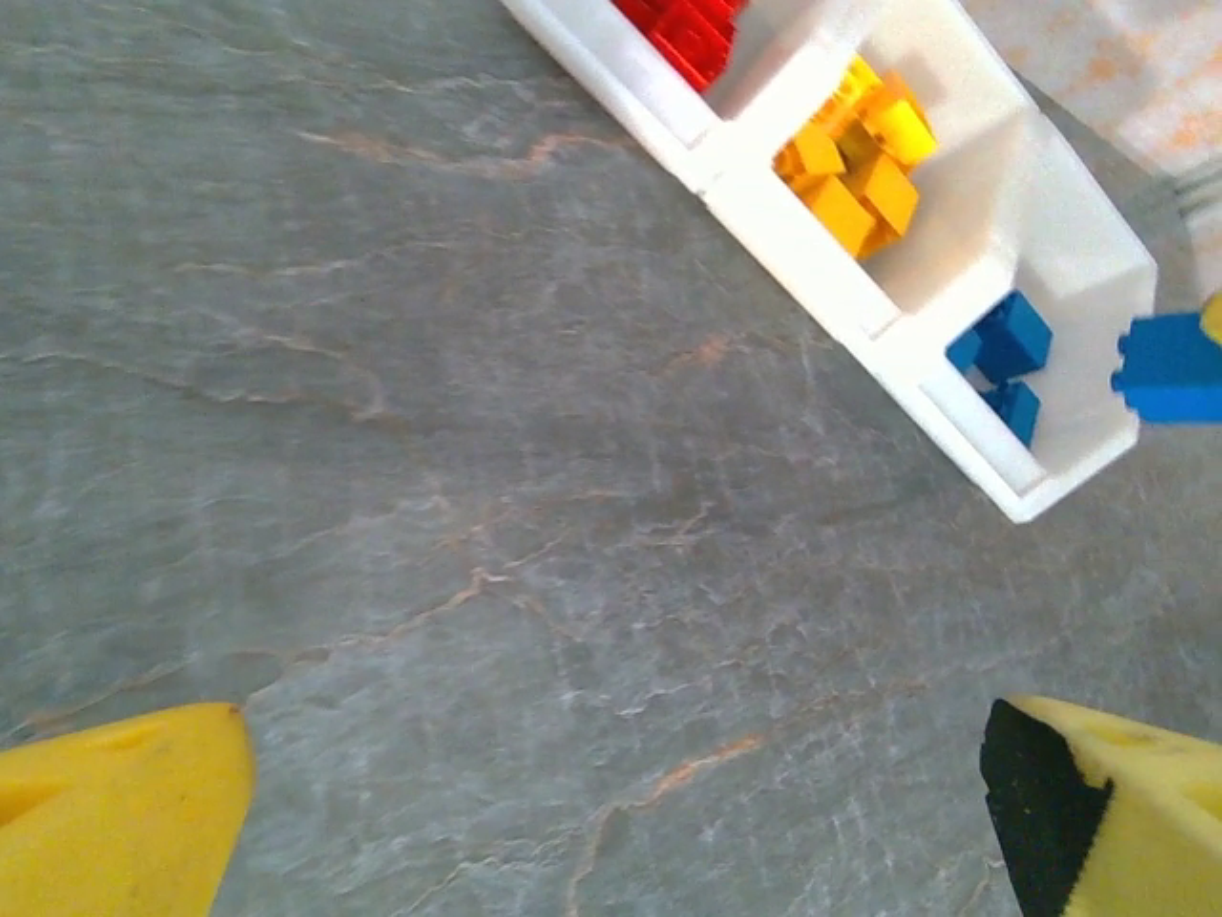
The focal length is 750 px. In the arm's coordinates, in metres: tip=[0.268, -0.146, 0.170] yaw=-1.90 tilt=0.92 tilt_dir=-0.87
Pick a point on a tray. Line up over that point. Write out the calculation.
Tray: at (917, 375)
Going straight down, the gripper lands at: (318, 713)
Error right in the image ≈ 0.248 m
Error up in the image ≈ 0.147 m
Image right, in the arm's axes = (cos(yaw), sin(yaw)) = (cos(-1.90), sin(-1.90)) = (-0.323, -0.946)
Image up, in the arm's axes = (-sin(yaw), cos(yaw)) = (0.946, -0.323)
Move = error right × image right + error up × image up = 0.248 × (-0.323, -0.946) + 0.147 × (0.946, -0.323) = (0.059, -0.282) m
Target = tip + move = (0.268, -0.146) + (0.059, -0.282) = (0.327, -0.428) m
Distance to move = √(0.059² + (-0.282)²) = 0.288 m
Lined up already (within 0.02 m)? 0.288 ≥ 0.02, so no
